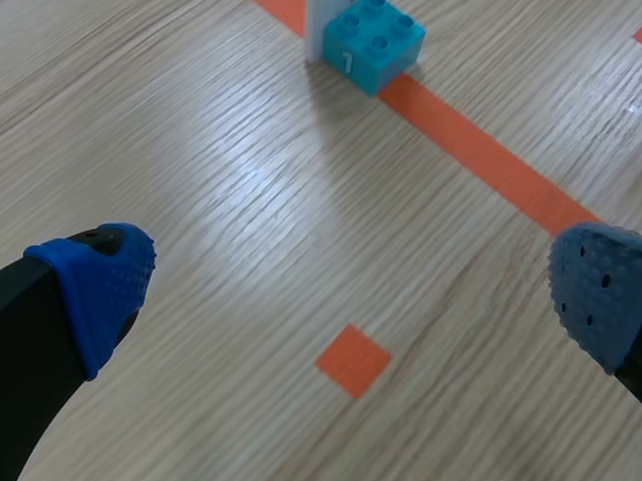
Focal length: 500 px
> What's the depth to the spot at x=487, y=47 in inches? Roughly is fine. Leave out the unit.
9
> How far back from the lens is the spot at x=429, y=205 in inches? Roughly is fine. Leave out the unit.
8
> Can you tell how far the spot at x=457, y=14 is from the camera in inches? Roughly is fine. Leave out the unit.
9
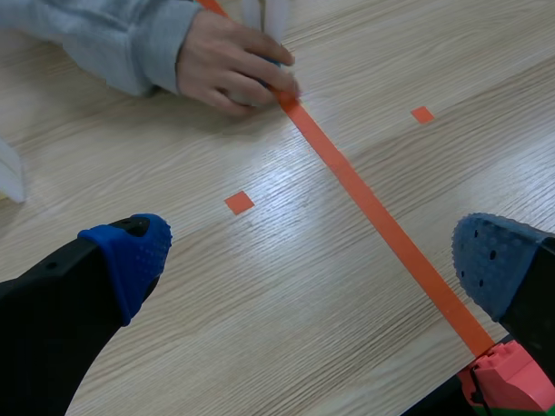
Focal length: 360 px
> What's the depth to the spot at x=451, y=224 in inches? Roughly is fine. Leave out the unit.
12
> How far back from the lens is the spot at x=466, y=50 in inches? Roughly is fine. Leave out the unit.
16
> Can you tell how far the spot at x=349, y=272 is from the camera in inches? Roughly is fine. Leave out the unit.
11
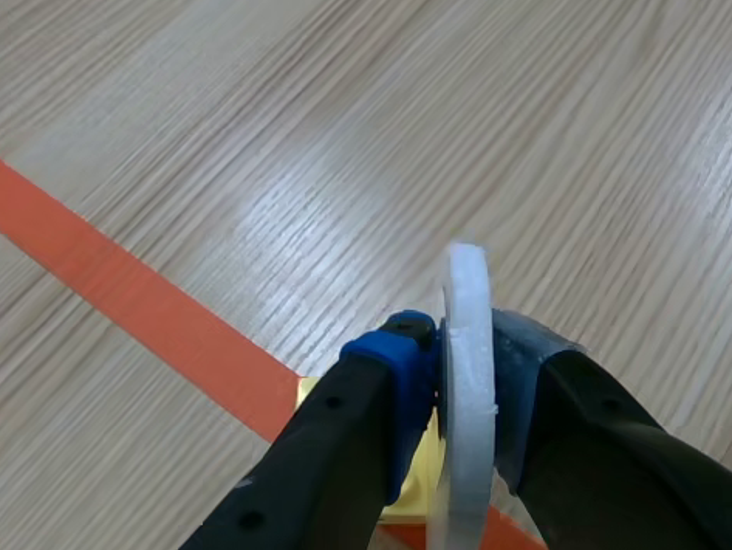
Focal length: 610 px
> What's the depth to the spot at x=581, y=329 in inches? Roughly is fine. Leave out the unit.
7
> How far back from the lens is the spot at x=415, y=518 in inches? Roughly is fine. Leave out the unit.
6
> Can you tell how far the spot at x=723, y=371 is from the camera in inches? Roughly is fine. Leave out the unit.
6
